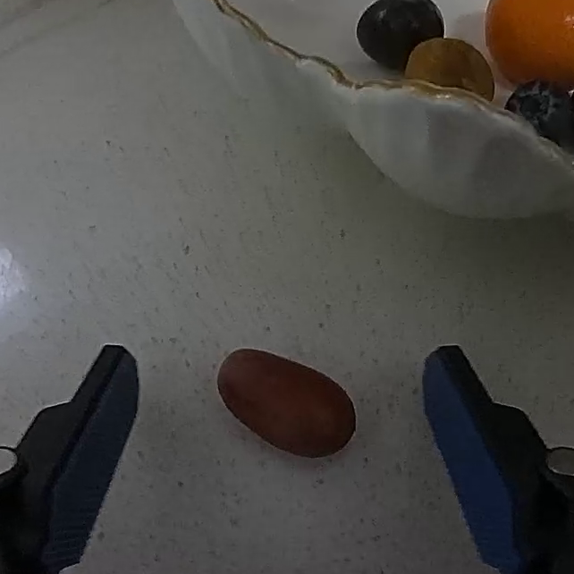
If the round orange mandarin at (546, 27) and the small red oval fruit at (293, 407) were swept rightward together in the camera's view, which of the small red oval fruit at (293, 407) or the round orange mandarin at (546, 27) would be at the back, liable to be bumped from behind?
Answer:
The small red oval fruit.
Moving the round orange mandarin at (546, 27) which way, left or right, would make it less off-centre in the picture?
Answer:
Left.
